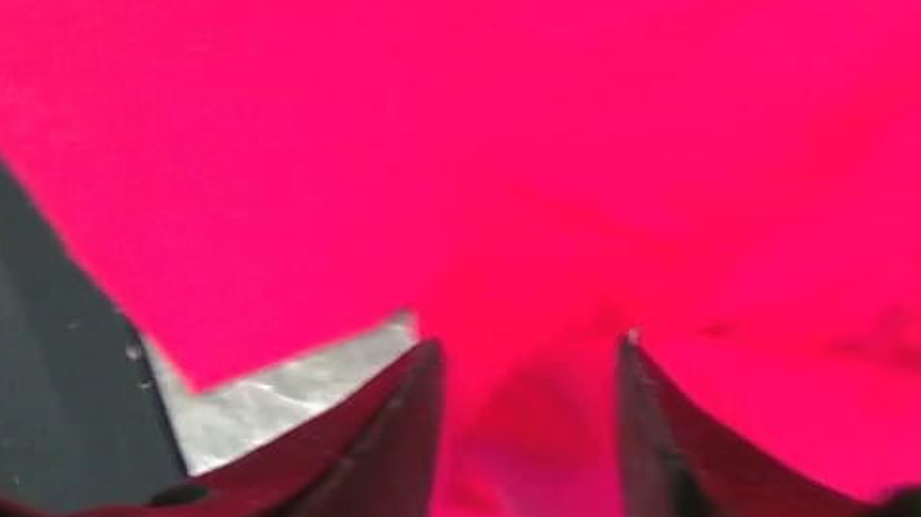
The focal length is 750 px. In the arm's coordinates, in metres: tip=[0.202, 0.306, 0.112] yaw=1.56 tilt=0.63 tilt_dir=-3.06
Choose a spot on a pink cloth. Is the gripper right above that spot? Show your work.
Pink cloth: pixel (777, 94)
Spot straight below the gripper: (560, 250)
Offset right in the image ≈ 0.065 m
Offset up in the image ≈ 0.050 m
Image right, in the arm's axes = (cos(yaw), sin(yaw)) = (cos(1.56), sin(1.56)) = (0.011, 1.000)
Image up, in the arm's axes = (-sin(yaw), cos(yaw)) = (-1.000, 0.011)
Move = offset right × image right + offset up × image up = 0.065 × (0.011, 1.000) + 0.050 × (-1.000, 0.011) = (-0.049, 0.066) m
Goal = tip + move = (0.202, 0.306) + (-0.049, 0.066) = (0.153, 0.372) m
Distance to move = √((-0.049)² + 0.066²) = 0.082 m
Lined up (within 0.02 m)? 0.082 ≥ 0.02, so no
